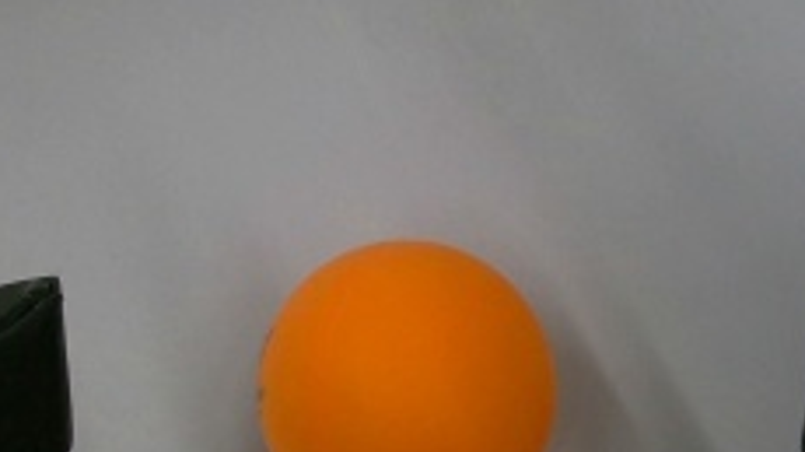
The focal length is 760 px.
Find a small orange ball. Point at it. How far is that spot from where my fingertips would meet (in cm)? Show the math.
Where the fingertips would meet: pixel (419, 289), depth ≈ 11.2 cm
Small orange ball: pixel (407, 390), depth ≈ 9.1 cm
Ahead = object depth − fingertip depth = 9.1 − 11.2 = -2.1 cm
Right of the fingertips ≈ -0.3 cm
Down from the fingertips ≈ 1.1 cm
Straight-line distance = √(ahead² + right² + down²) = √((-2.1)² + (-0.3)² + 1.1²) = 2.4 cm
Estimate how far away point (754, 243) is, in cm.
13.0
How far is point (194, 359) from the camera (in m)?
0.130
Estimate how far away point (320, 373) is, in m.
0.094
